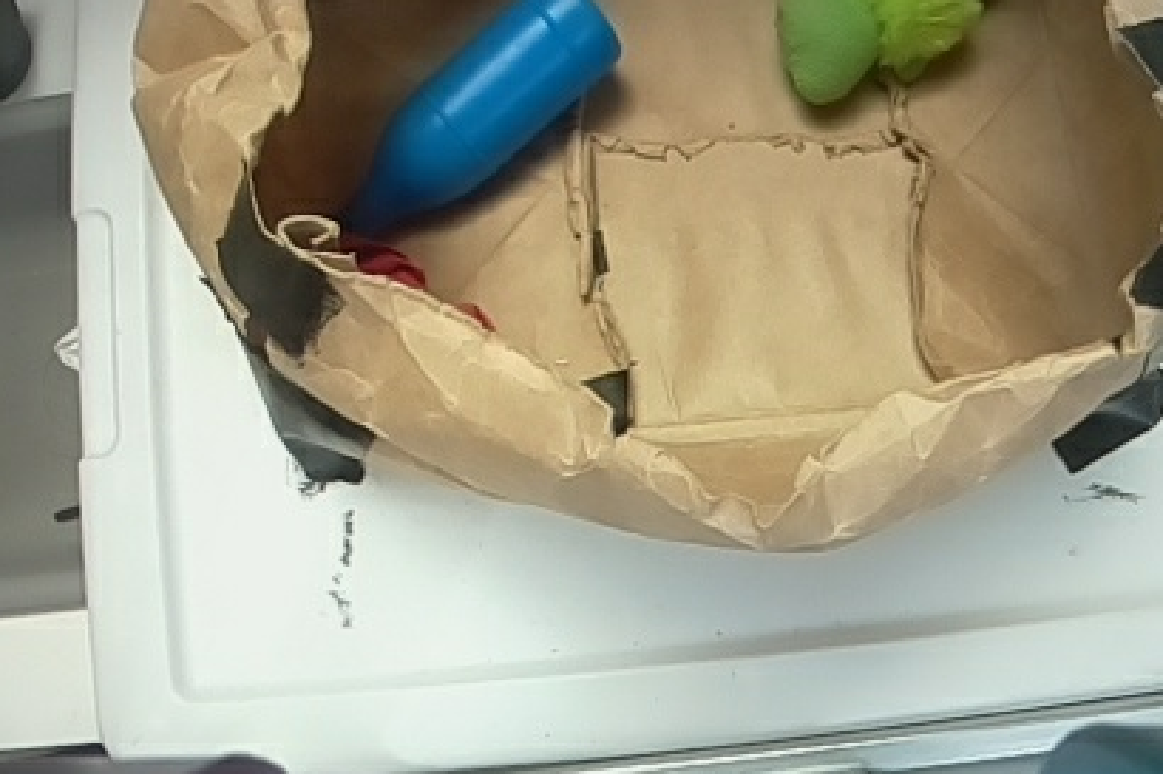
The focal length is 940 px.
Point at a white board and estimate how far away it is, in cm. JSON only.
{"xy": [721, 599], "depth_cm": 28.1}
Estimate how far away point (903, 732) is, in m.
0.279
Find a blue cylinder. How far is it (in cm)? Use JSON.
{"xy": [486, 86], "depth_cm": 27.0}
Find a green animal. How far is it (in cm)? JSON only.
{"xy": [883, 4], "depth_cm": 26.9}
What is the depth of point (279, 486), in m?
0.287
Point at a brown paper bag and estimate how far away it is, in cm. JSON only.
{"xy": [750, 401], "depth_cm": 28.6}
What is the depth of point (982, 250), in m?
0.287
